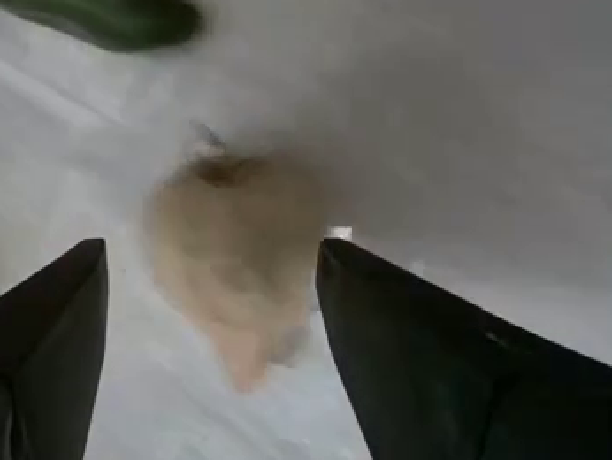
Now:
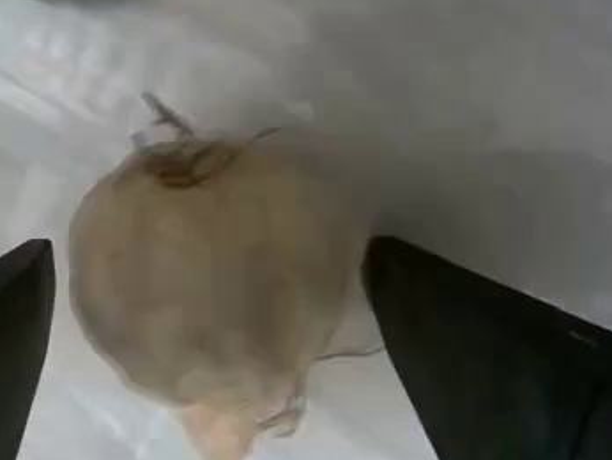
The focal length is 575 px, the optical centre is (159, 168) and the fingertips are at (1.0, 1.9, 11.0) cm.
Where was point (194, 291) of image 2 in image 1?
[229, 258]
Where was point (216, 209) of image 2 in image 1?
[247, 201]
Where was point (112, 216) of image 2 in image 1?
[173, 205]
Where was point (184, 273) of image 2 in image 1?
[223, 245]
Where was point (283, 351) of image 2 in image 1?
[288, 291]
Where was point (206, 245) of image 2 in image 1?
[239, 224]
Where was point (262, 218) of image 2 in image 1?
[277, 211]
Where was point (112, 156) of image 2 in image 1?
[170, 164]
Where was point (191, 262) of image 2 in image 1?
[228, 235]
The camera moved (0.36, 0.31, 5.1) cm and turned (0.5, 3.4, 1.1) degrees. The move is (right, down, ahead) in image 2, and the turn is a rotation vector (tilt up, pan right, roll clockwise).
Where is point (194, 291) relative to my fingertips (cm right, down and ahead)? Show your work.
Match in image 1: (229, 258)
Lens distortion: small
With the camera's turn undone = (229, 258) rotated by (-0.5, -3.4, -1.1) degrees = (196, 262)
Shift in y = 262 − 291 = -29 px
Pixels from centre = 262 − 168 = 94 px
Depth = (focal length × move down − pixels from centre × move ahead) / shift = (575 × 0.31 − 94 × 5.1) / (-29) = (178.25 − 479.4) / (-29) = -301.15 / (-29) = 10.4 cm
Right of the camera = (x − centre x) × depth / focal length = (194 − 159) × 10.4 / 575 = 0.6 cm
Down from the camera = (y − centre y) × depth / focal length = (291 − 168) × 10.4 / 575 = 2.2 cm
Offset = (right, down, depth) − fingertips = (0.6, 2.2, 10.4) − (1.0, 1.9, 11.0) = (-0.4, 0.3, -0.6) cm
Between the fingers? yes
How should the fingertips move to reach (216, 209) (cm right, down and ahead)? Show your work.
Match in image 1: (247, 201)
Lens distortion: small
With the camera's turn undone = (247, 201) rotated by (-0.5, -3.4, -1.1) degrees = (213, 204)
Shift in y = 204 − 209 = -5 px, too small to triangulate
Estimated depth ≈ 11.0 cm
Right of the camera = (x − centre x) × depth / focal length = (216 − 159) × 11.0 / 575 = 1.1 cm
Down from the camera = (y − centre y) × depth / focal length = (209 − 168) × 11.0 / 575 = 0.8 cm
Offset = (right, down, depth) − fingertips = (1.1, 0.8, 11.0) − (1.0, 1.9, 11.0) = (0.1, -1.1, 0.0) cm
Between the fingers? maybe
